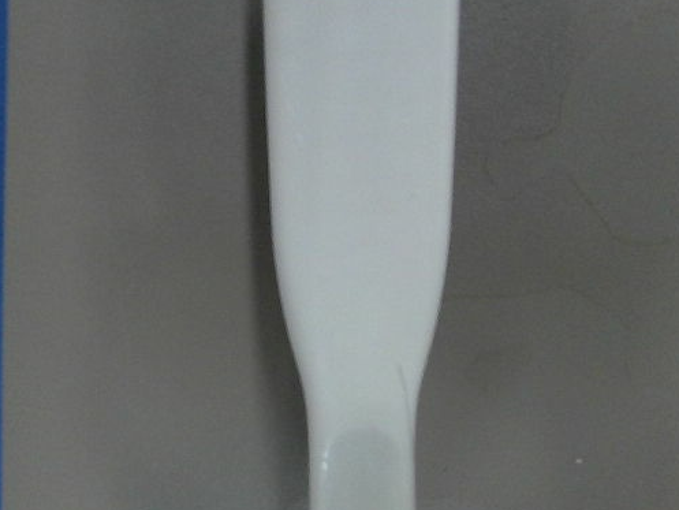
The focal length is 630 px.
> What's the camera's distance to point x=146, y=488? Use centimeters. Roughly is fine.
Somewhere near 21 centimeters.
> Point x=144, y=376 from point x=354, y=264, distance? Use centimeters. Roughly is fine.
approx 10 centimeters
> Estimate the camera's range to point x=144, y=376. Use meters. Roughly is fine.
Depth: 0.21 meters.
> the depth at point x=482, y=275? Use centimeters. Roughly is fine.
Somewhere near 20 centimeters.
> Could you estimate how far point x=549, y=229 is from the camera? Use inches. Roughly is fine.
Looks like 8 inches.
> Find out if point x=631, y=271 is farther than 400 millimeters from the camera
Nope.
